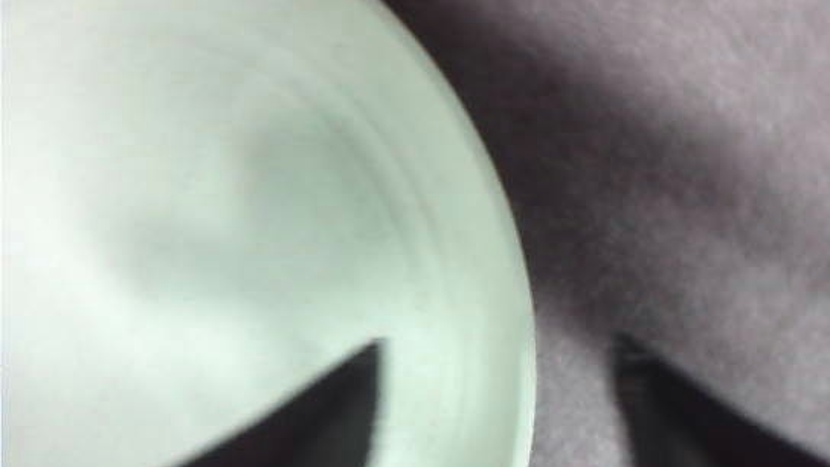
Operator: What is the Euclidean distance from the gripper fingertips to the green plate at (200,190)? Give it in inches.
Robot: 3.7in
